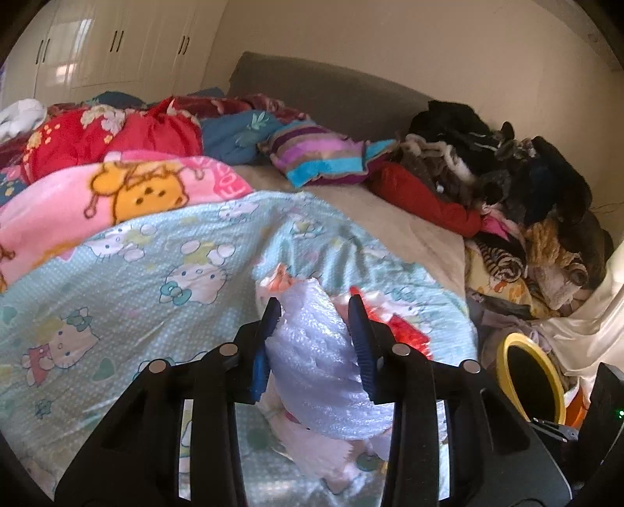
Now find how far the spot at 190,390 is from the spot at 346,241. Give it in cm. Number only. 44.4
How much more remote from the camera is the spot at 373,300 than the spot at 361,450 in cm? Number only. 12.3
How much more distant from the viewpoint is the spot at 128,269 than the spot at 309,350 in cm? Number only. 16.7
The spot at 361,450 is how far from the spot at 340,215 in cm? Number only. 53.4
whether the spot at 346,241 is farther from the viewer than the spot at 190,390
(yes/no) Yes.
how far away is the spot at 340,215 from the camera in this shot
Give it in cm. Number only. 62.0
